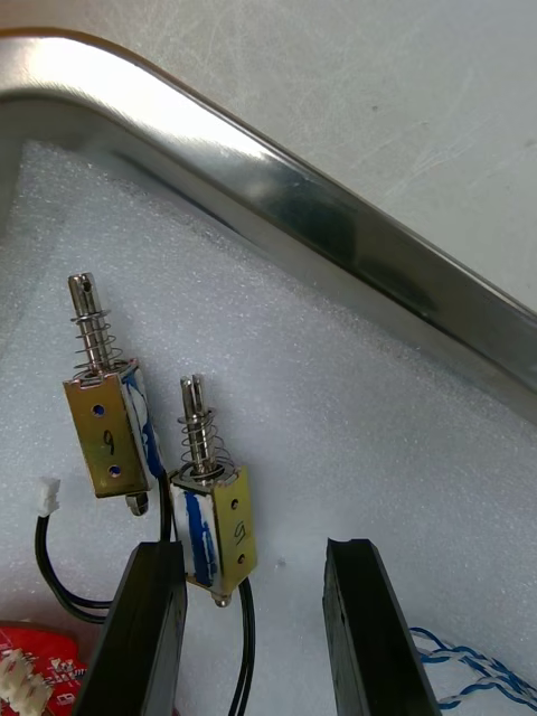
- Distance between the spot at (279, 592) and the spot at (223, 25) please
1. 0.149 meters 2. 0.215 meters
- 1. 0.149 meters
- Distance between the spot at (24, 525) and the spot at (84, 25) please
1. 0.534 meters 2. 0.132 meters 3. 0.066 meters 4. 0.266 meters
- 2. 0.132 meters
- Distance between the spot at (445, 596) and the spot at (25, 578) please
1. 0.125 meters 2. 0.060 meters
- 1. 0.125 meters
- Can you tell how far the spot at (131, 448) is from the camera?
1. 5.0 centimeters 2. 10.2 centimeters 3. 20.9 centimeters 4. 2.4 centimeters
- 2. 10.2 centimeters
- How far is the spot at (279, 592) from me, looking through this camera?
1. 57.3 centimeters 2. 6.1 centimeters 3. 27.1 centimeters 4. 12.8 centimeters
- 4. 12.8 centimeters
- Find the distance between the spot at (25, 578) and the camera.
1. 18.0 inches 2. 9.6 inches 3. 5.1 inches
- 3. 5.1 inches
